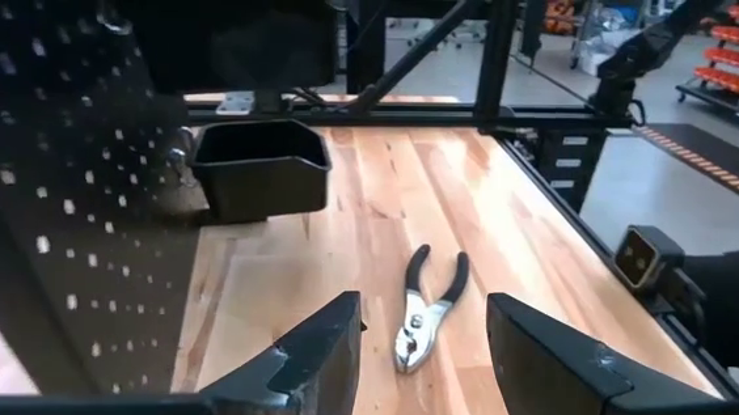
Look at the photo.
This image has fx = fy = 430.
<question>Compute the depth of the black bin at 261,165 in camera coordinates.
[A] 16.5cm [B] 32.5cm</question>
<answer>[B]</answer>
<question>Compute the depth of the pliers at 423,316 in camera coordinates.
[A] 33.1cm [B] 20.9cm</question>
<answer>[A]</answer>
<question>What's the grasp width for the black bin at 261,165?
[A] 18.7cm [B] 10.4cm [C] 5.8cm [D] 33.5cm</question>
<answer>[B]</answer>
